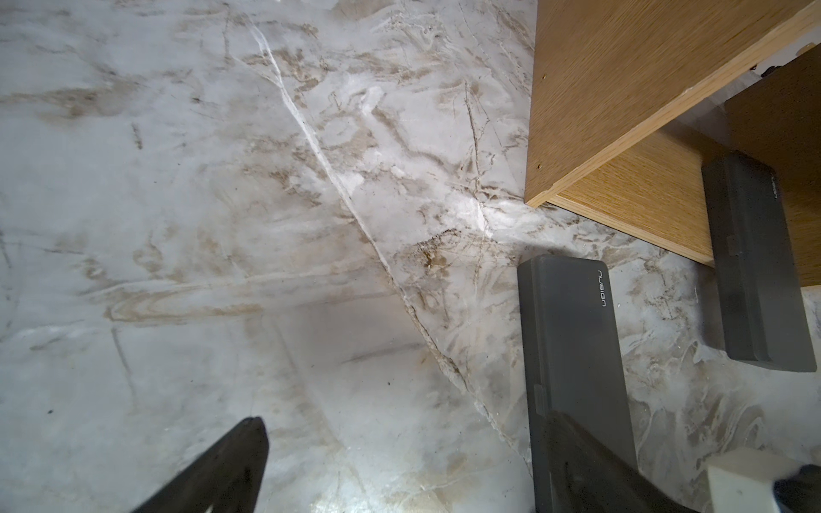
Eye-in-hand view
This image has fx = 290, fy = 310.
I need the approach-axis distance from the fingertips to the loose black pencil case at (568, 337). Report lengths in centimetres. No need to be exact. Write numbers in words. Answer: Ten centimetres.
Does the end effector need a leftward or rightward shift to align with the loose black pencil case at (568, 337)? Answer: Right.
